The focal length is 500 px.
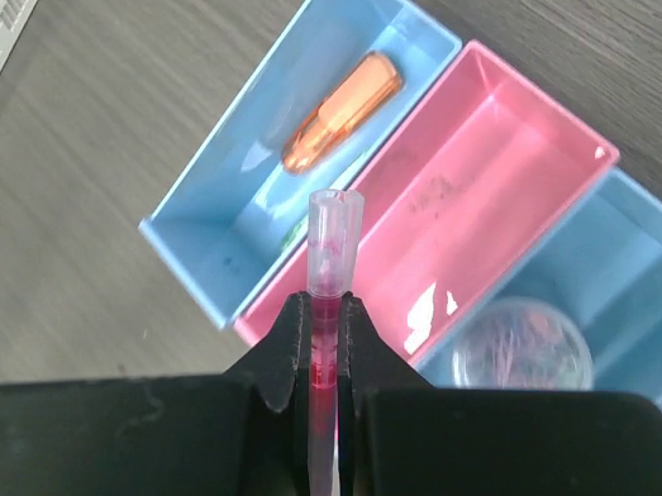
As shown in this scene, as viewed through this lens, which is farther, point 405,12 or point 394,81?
point 394,81

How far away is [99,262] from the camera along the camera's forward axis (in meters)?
0.372

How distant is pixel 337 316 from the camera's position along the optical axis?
13.3 centimetres

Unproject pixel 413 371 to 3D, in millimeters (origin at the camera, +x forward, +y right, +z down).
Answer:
(90, 15, 22)

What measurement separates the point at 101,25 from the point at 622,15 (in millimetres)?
338

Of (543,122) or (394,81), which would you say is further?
(394,81)

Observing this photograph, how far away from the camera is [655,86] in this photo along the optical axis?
235 mm

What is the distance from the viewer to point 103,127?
366 mm

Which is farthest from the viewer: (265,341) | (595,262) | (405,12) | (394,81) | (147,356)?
(147,356)

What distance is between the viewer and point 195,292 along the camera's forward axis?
245 millimetres

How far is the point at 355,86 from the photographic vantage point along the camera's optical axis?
0.898ft

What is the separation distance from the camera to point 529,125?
0.252 m

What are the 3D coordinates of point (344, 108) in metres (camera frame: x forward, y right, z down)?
(0.277, 0.008, -0.078)

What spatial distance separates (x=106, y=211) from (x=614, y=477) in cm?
38.6

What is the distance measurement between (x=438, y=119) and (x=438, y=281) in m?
0.090

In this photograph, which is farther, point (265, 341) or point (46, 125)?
point (46, 125)

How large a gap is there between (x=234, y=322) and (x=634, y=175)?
21.0 centimetres

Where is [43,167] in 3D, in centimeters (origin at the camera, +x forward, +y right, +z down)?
(39.0, -22.6, -6.3)

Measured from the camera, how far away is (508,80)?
0.203 metres

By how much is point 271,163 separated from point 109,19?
177mm

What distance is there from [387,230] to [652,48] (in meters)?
0.159

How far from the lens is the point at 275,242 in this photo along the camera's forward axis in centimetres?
31.4

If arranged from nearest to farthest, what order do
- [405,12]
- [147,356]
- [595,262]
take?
[405,12], [595,262], [147,356]
